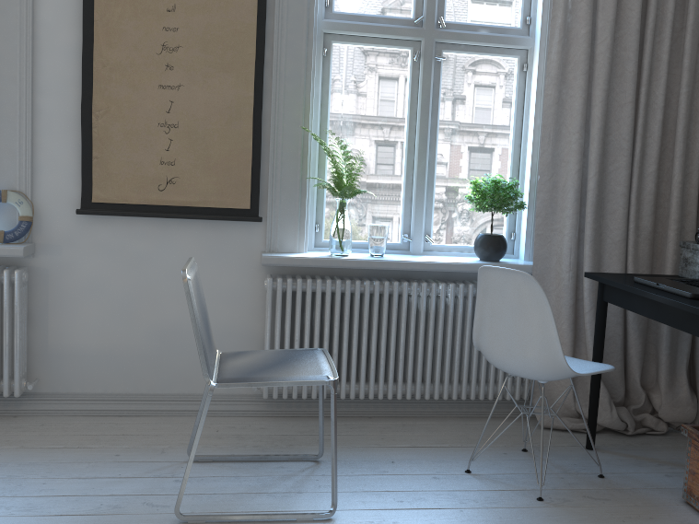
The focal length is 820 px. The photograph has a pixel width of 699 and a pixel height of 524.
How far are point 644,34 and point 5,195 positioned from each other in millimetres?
2866

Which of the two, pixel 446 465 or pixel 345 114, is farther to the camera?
pixel 345 114

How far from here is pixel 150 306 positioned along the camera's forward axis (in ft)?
12.1

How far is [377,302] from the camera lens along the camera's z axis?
12.0 ft

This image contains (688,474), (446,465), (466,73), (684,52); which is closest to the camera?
(688,474)

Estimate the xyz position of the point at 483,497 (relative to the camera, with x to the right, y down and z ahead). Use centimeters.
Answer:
(48, 84, 290)

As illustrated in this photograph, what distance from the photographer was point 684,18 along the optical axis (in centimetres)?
362

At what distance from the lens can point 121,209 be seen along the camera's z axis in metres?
3.58

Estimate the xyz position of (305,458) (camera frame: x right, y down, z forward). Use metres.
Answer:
(-0.17, 0.76, 3.19)

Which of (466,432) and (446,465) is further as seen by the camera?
(466,432)

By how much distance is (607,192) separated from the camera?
3632 mm

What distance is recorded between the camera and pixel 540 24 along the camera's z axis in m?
3.75

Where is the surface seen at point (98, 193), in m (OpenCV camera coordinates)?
(-1.08, -0.29, 3.57)

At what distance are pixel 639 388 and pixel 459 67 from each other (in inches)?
67.2

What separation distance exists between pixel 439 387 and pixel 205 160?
1.48 metres

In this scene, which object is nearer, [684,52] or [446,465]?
[446,465]

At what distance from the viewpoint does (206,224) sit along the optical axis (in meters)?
3.67

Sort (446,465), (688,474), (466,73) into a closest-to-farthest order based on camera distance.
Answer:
1. (688,474)
2. (446,465)
3. (466,73)

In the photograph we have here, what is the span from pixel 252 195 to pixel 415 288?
837mm

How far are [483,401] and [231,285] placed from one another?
1320 mm

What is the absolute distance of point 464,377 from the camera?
12.3ft

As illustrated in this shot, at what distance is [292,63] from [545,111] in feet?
3.73

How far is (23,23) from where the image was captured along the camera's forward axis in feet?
11.4
